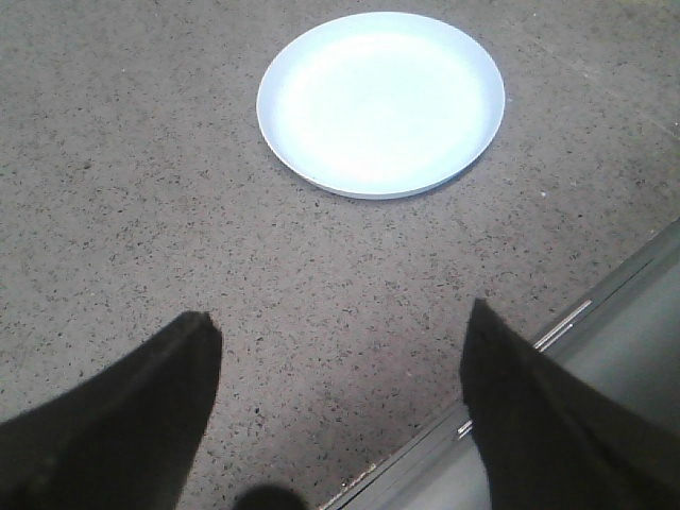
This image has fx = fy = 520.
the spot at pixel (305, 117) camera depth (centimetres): 40.3
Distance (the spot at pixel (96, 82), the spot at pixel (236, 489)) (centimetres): 35.0
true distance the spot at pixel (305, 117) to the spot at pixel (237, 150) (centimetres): 5.8
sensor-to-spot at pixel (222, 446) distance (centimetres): 29.0
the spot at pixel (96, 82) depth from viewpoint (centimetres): 44.9
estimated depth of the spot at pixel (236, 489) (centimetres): 27.8
